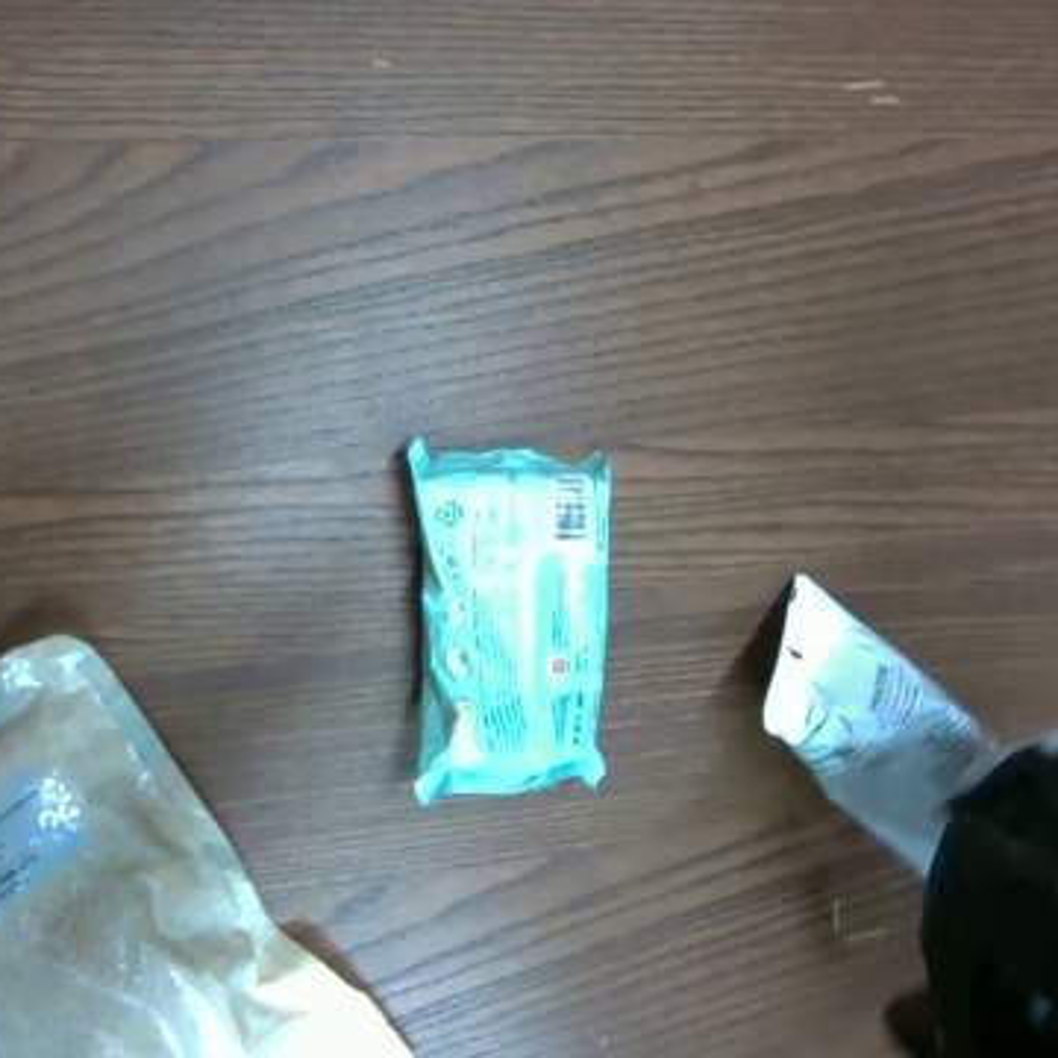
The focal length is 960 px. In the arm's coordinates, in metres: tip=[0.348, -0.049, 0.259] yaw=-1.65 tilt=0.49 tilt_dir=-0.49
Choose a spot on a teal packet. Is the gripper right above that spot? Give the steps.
Teal packet: pixel (512, 509)
Where the gripper would land: (256, 613)
Error right in the image: about 0.090 m
Error up in the image: about 0.039 m
Image right, in the arm's axes = (cos(yaw), sin(yaw)) = (cos(-1.65), sin(-1.65)) = (-0.079, -0.997)
Image up, in the arm's axes = (-sin(yaw), cos(yaw)) = (0.997, -0.079)
Move = error right * image right + error up * image up = 0.090 * (-0.079, -0.997) + 0.039 * (0.997, -0.079) = (0.032, -0.093) m
Target = tip + move = (0.348, -0.049) + (0.032, -0.093) = (0.380, -0.142) m
Length of the move = sqrt(0.032^2 + (-0.093)^2) = 0.098 m
Lined up (within 0.02 m)? 0.098 >= 0.02, so no
